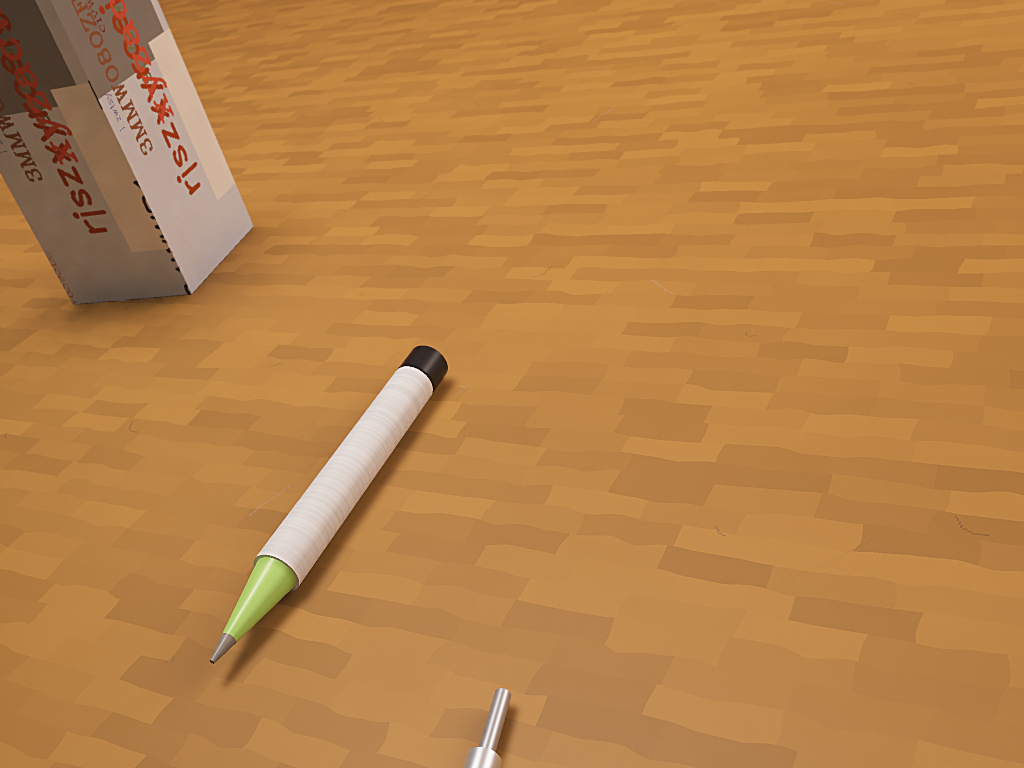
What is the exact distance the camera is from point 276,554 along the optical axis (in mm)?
300

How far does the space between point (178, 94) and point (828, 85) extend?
298 millimetres

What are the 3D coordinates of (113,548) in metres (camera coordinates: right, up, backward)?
(-0.127, -0.053, -0.346)

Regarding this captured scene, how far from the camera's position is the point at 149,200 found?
0.465 m

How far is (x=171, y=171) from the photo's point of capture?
47.9 centimetres

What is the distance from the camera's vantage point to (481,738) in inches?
9.53

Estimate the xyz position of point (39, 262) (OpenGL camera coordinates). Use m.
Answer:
(-0.250, 0.064, -0.573)

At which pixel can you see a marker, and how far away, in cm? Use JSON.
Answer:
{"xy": [334, 492], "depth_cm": 31.9}

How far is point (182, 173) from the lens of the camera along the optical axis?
1.596 feet

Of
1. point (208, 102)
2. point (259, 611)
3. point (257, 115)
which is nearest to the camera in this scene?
point (259, 611)

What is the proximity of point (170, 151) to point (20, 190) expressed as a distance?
0.225 feet

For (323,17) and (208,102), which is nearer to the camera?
(208,102)

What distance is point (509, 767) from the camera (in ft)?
0.789

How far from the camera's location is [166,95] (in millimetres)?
479

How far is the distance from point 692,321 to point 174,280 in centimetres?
24.5

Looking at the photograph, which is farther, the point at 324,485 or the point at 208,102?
the point at 208,102

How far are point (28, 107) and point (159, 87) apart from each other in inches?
2.15

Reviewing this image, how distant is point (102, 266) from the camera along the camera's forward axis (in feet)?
1.619
